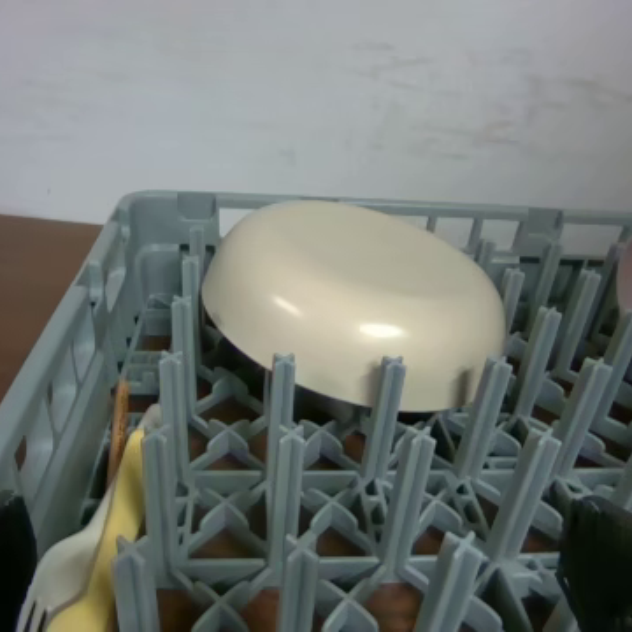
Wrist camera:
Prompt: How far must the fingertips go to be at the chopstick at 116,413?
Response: ~10.2 in

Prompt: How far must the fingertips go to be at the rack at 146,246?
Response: ~15.0 in

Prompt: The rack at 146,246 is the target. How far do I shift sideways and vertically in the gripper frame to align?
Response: left: 4.8 in; down: 2.6 in

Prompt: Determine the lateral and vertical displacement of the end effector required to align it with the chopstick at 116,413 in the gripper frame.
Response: left: 4.2 in; down: 4.7 in

